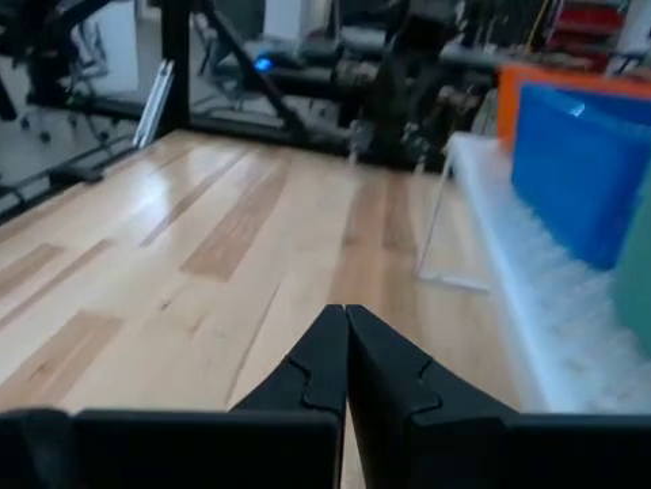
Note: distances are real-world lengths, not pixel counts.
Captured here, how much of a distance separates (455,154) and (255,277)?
196 mm

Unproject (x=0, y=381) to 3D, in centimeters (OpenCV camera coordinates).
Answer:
(-19.8, 8.3, 25.7)

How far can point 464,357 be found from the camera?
1.121ft

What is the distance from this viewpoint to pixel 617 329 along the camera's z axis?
15.2cm

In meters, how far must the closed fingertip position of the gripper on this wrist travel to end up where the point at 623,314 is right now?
0.098

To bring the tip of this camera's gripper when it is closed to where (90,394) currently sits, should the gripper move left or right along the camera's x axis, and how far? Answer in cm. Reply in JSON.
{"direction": "left", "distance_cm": 14.8}

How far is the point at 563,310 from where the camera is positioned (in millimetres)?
159

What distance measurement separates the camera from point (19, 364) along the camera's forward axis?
270 mm

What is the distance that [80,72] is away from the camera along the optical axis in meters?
0.794

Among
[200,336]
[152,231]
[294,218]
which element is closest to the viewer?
[200,336]

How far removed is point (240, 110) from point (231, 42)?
0.609 ft

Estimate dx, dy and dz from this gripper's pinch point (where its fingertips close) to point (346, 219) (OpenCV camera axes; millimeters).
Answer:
(19, -49, 419)

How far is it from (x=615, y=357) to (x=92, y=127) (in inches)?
33.48

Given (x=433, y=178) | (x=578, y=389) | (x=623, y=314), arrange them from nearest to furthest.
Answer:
(x=578, y=389) → (x=623, y=314) → (x=433, y=178)

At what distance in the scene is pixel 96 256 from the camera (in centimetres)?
38.6

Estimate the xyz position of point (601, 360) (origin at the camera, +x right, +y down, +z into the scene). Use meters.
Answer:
(0.083, 0.035, 0.136)

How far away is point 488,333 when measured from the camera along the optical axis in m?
0.372

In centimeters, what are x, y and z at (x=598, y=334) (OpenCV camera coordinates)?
(8.9, 3.0, 14.8)

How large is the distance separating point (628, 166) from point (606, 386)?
0.081 metres

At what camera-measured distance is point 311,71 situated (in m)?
1.080

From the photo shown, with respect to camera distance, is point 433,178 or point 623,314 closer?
point 623,314

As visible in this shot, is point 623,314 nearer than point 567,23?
Yes

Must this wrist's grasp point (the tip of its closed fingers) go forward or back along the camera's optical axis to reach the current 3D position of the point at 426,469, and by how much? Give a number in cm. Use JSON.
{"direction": "back", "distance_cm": 5.6}

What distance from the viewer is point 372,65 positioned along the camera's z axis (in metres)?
0.542

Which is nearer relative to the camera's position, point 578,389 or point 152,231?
point 578,389

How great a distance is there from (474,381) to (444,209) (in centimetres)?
31.5

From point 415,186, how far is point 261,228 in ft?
0.926
